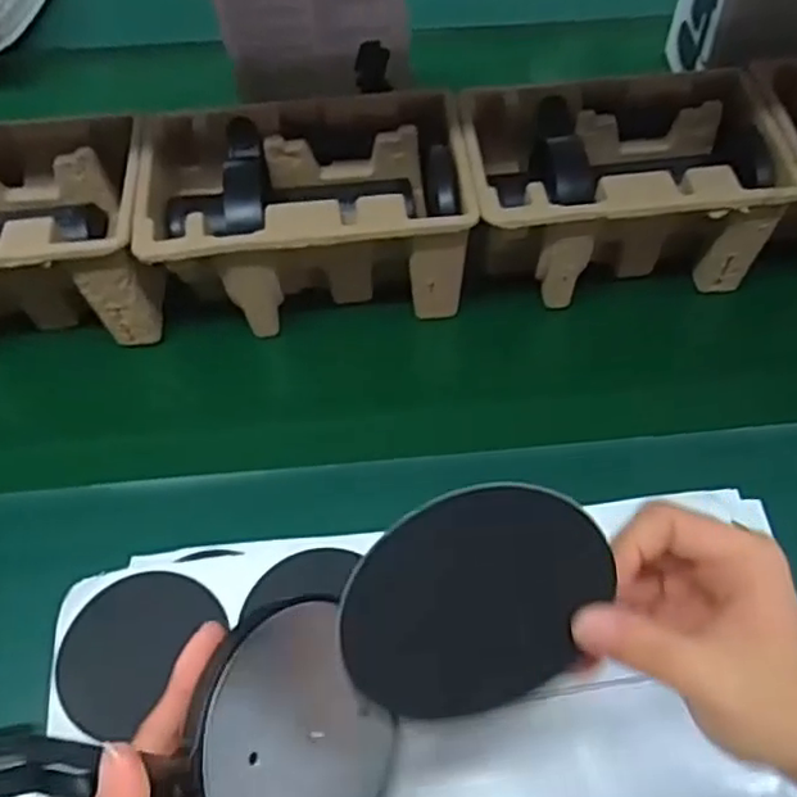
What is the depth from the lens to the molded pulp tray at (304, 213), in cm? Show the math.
Edges: (130, 241), (478, 204)
True size across the line of sight: about 26.0 cm
Size in the image = sqrt((478 - 130)^2 + (241 - 204)^2) = 350 px
Focal length: about 760 px
Depth = focal length * true size / size in the image = 760 * 26.0 / 350 = 56.5 cm
